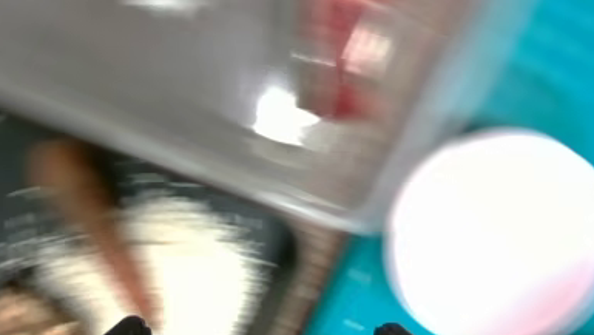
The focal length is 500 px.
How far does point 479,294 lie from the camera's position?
12.26 inches

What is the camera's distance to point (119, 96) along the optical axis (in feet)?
0.88

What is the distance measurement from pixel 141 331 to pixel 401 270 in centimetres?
20.8

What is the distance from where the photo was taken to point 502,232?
30.9cm

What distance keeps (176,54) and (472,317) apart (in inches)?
8.99

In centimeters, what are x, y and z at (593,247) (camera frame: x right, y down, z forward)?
(16.1, 4.4, 28.3)

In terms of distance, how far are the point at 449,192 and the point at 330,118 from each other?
0.299 ft

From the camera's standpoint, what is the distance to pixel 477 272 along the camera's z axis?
12.33 inches

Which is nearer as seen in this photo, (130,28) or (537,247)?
(130,28)

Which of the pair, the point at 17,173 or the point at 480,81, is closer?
the point at 17,173

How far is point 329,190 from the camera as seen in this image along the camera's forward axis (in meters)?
0.30

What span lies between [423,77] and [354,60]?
38mm

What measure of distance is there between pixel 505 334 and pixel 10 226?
0.29 metres

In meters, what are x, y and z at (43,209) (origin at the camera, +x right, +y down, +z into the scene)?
(-0.143, 0.024, 0.275)

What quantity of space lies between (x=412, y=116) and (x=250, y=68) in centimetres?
10.4

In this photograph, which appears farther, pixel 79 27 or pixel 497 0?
pixel 497 0

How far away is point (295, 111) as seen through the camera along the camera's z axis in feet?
0.93

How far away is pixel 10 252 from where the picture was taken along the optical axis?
0.28 meters

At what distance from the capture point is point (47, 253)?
279mm

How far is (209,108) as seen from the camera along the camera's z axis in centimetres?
27.7

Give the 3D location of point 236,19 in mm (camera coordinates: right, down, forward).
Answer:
(-33, -80, 269)
